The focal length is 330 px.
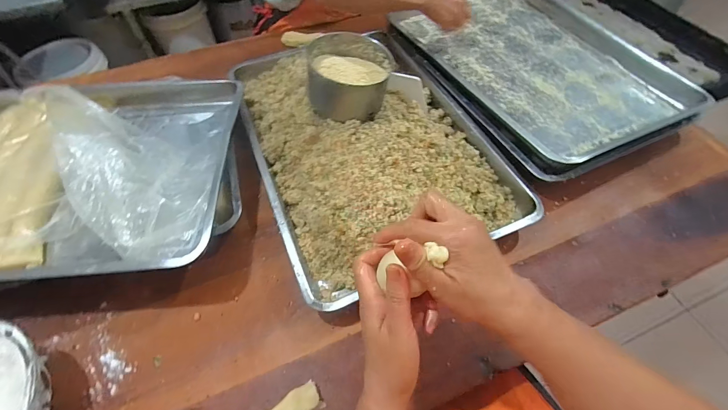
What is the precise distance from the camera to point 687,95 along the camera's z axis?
0.63m

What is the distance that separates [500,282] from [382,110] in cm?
39.5

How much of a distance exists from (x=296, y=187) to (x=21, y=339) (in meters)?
0.39

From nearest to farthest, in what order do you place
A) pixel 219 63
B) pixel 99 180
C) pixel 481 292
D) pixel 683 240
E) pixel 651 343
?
pixel 481 292, pixel 99 180, pixel 683 240, pixel 219 63, pixel 651 343

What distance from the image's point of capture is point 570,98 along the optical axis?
681 millimetres

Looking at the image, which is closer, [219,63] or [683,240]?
[683,240]

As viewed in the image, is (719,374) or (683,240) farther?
(719,374)

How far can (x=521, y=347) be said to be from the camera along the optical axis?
288 millimetres

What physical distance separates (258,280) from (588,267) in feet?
1.67

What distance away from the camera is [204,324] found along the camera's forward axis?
1.603 feet

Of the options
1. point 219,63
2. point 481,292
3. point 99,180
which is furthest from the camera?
point 219,63

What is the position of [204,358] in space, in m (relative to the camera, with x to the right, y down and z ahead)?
(-0.224, 0.216, 0.471)

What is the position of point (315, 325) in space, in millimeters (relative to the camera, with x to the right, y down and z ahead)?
(-69, 171, 476)

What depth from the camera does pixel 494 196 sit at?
54.5cm

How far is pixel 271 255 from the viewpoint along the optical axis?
53.2 cm

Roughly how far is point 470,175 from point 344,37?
0.31m

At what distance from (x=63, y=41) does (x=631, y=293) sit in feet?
6.12

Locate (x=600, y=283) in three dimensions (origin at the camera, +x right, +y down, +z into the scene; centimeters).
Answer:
(35.4, 11.8, 50.1)

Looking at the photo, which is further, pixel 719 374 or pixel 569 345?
pixel 719 374

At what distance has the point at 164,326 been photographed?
48.9cm

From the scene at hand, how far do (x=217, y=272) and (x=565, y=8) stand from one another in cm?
100.8

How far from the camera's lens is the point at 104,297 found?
507 millimetres

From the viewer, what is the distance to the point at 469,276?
27.5cm
